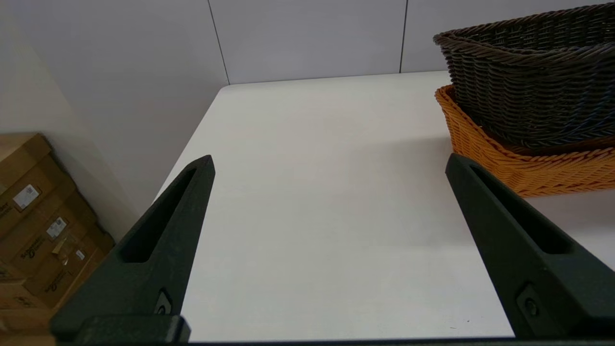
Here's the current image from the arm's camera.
Input: For this image, determine the depth of point (87, 195).
A) 163 centimeters B) 102 centimeters C) 262 centimeters
Output: B)
Input: camera to point (437, 271) distance pls
A) 18 centimeters B) 32 centimeters
Output: B)
Input: Could you tell me how far apart point (423, 127) and point (240, 43) really are?
A) 41 centimeters B) 84 centimeters C) 59 centimeters
Output: A)
Input: Camera distance of point (423, 127)?
A) 52 centimeters B) 30 centimeters
Output: A)
Input: Point (485, 178) vs point (90, 201): is the first one farther from the camera?
A) Yes B) No
Output: B)
Input: Distance of point (240, 43) from the lens?
A) 65 centimeters B) 39 centimeters
Output: A)
